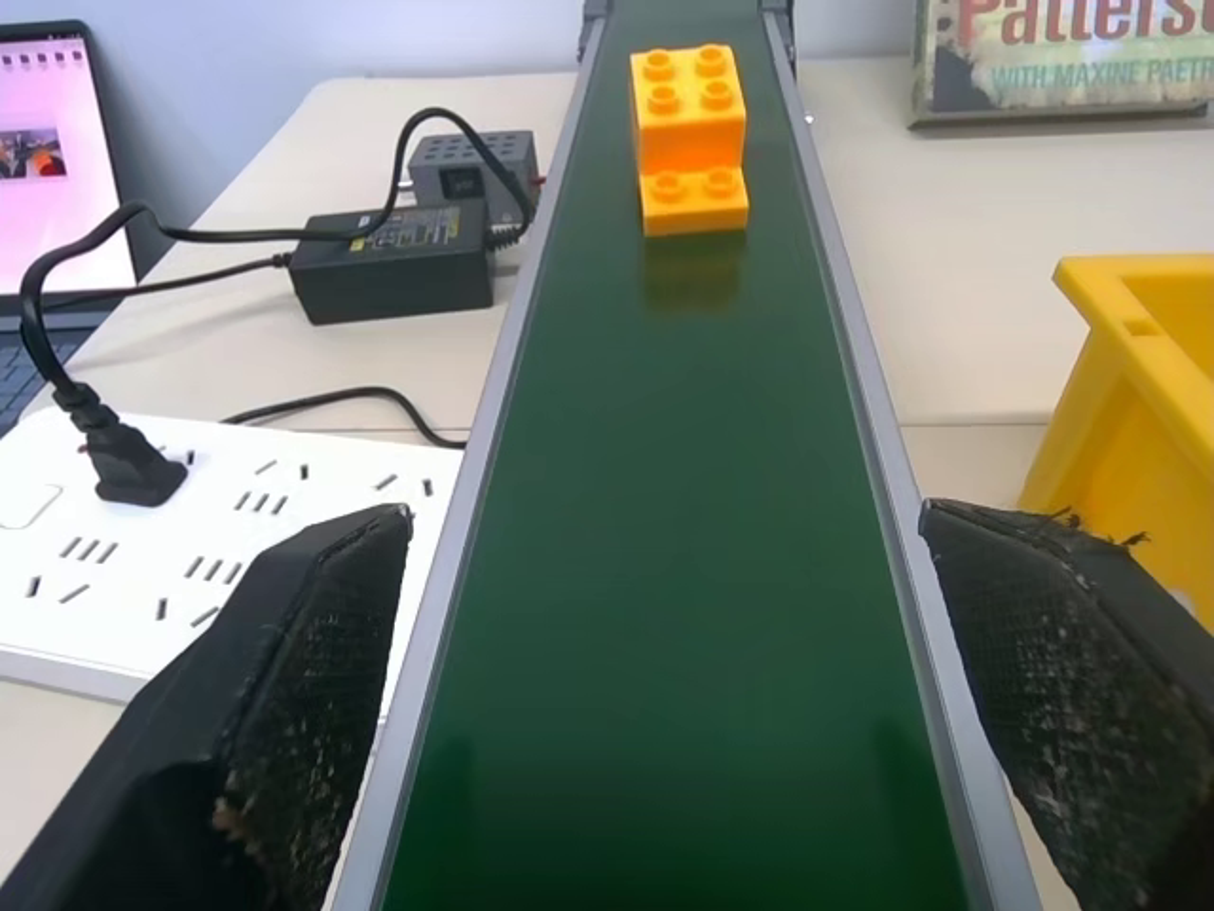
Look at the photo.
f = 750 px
Could you tell me the width of the block?
1: 7.3 cm 2: 3.4 cm 3: 0.7 cm 4: 1.5 cm
2
How far would I have to move to get from the conveyor to the block in a straight line?
1: 15.1 cm 2: 31.3 cm
1
So which is further, the conveyor or the block?
1: the block 2: the conveyor
1
The block — how long is it?
1: 6.1 cm 2: 3.3 cm
1
